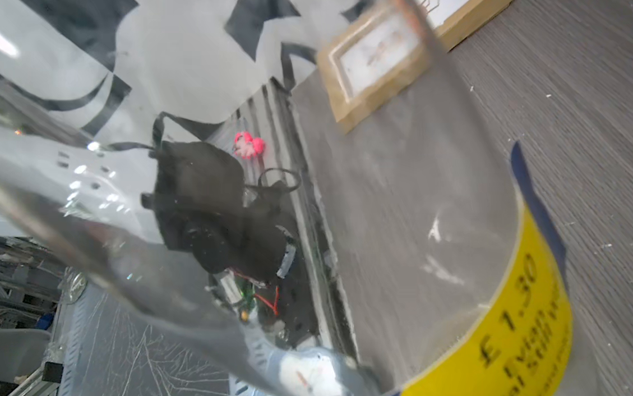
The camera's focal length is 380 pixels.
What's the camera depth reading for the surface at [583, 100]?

Roughly 10.7 inches.

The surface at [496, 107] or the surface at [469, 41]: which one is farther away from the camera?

The surface at [469, 41].

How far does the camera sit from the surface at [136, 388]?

Roughly 18.2 inches.

